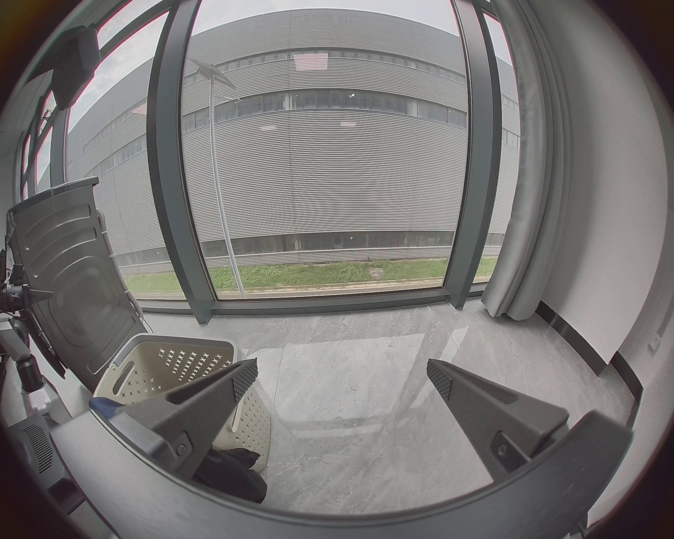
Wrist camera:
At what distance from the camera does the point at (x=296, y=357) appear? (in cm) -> About 70.2cm from the camera.
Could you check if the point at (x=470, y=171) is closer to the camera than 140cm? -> Yes
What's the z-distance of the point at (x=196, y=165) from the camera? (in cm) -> 64.0cm, roughly.
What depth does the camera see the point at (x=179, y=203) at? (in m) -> Estimated at 0.647m.
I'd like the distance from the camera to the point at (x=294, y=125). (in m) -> It's 0.626m away.
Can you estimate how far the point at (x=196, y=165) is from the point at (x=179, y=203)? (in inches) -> Estimated: 7.4in.
